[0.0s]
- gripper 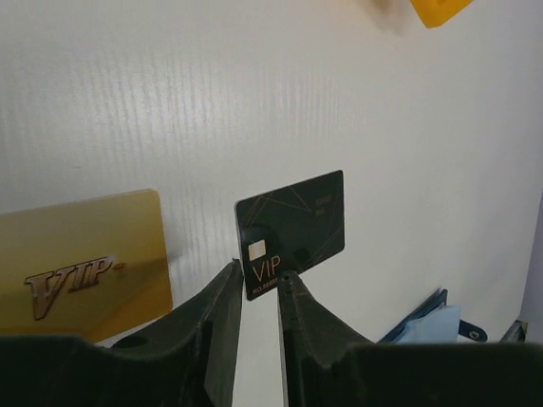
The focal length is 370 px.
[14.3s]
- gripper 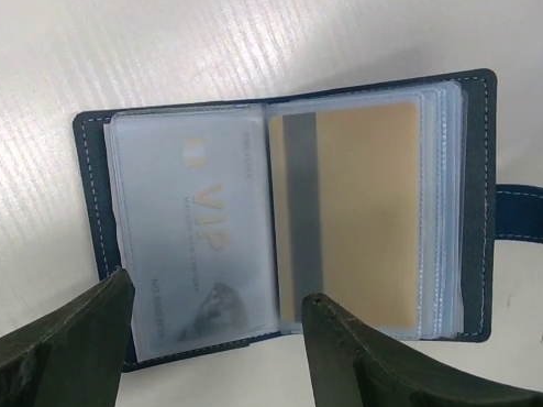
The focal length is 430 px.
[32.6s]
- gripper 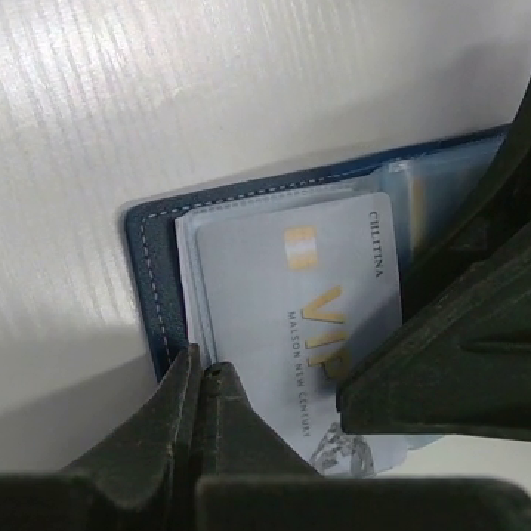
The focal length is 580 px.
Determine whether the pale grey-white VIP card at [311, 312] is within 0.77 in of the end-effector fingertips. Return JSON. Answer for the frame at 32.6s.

{"result": false}

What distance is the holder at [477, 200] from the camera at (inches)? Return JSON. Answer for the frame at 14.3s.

{"result_in": 6.0}

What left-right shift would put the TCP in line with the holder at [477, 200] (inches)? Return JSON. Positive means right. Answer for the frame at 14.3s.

{"right_in": 3.7}

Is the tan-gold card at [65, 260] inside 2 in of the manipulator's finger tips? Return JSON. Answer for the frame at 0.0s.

{"result": false}

